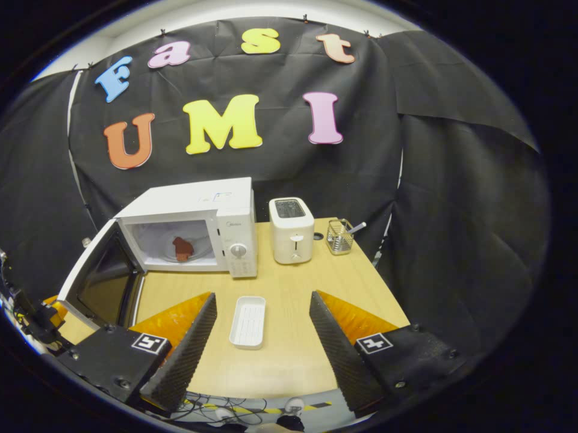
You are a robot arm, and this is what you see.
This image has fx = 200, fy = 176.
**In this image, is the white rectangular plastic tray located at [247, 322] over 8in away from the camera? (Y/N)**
Y

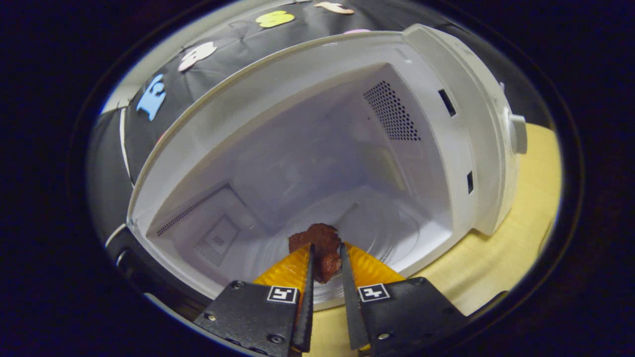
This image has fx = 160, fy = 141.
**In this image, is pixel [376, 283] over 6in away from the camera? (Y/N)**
N

